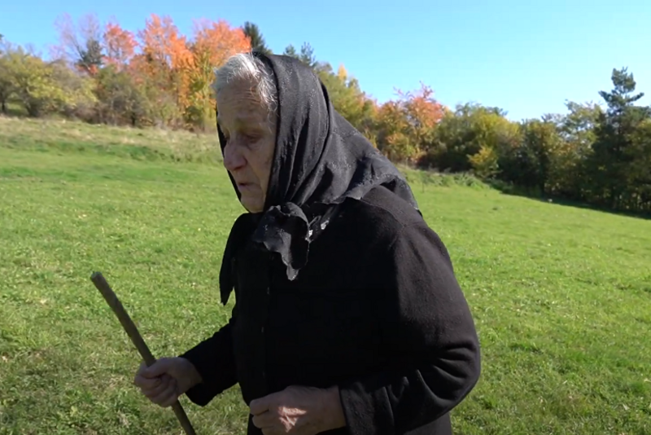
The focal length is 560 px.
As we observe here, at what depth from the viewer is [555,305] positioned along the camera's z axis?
28.9ft

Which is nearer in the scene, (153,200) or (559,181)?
(153,200)

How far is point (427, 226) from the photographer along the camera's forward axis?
1.52m

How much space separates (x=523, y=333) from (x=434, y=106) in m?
45.7

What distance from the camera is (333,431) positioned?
5.05ft

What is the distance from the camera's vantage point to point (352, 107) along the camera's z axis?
2019 inches

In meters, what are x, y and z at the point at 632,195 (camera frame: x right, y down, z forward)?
(22.33, -1.57, 40.72)

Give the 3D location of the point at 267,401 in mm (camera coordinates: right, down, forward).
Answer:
(-151, 476, 1452)

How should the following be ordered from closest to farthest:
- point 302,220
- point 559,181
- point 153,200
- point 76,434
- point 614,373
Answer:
point 302,220 < point 76,434 < point 614,373 < point 153,200 < point 559,181

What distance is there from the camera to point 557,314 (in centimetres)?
830

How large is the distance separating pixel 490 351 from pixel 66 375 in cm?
438

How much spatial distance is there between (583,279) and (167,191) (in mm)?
12117

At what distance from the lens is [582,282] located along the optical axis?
1082cm

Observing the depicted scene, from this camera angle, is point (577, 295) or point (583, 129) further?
point (583, 129)

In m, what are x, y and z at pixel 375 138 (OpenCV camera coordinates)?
(4.18, -6.56, 46.81)

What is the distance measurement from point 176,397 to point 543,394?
13.9 ft

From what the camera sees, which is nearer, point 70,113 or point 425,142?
point 70,113

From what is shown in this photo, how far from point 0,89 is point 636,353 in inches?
1476

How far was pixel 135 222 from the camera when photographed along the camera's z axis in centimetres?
1197

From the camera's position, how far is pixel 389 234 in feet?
4.64

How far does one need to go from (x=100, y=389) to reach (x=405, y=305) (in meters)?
3.73

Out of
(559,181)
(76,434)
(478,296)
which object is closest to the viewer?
(76,434)

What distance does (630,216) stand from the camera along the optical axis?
118 ft
